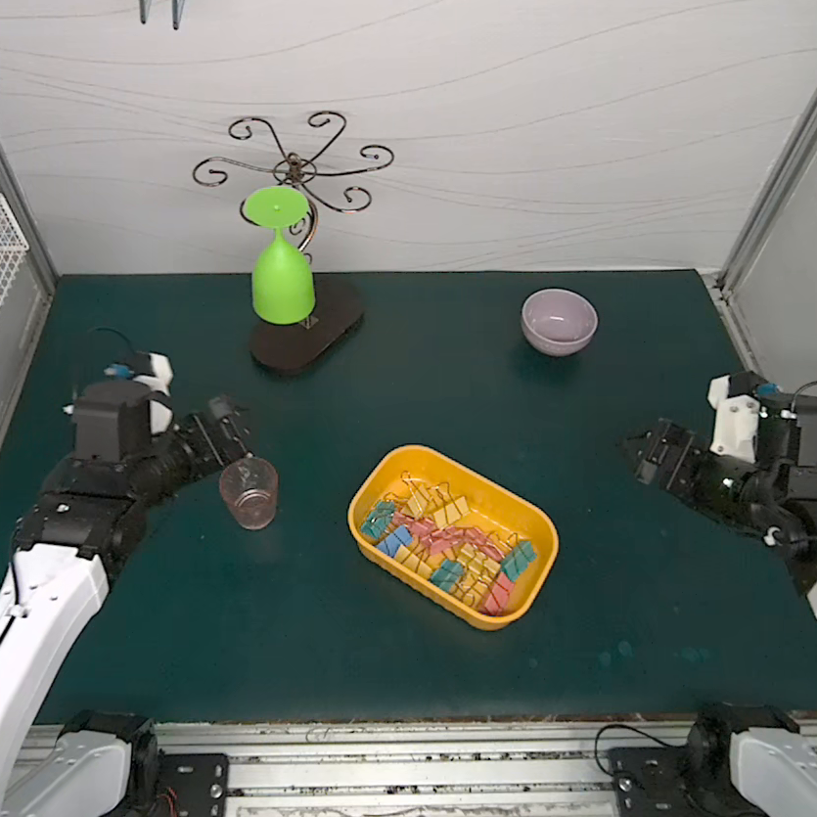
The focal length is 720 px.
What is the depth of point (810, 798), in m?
0.551
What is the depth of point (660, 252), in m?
1.246
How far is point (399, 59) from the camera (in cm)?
95.5
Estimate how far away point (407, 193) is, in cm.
114.5
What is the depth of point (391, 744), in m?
0.790
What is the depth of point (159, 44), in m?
0.952
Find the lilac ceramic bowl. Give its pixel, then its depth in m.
(556, 320), 1.145 m
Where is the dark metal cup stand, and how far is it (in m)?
(340, 310), 1.183 m
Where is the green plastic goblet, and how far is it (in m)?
(284, 275), 0.914 m
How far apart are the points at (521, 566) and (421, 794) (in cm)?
28.1
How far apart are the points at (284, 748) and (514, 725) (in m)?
0.258
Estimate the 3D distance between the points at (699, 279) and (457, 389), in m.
0.503
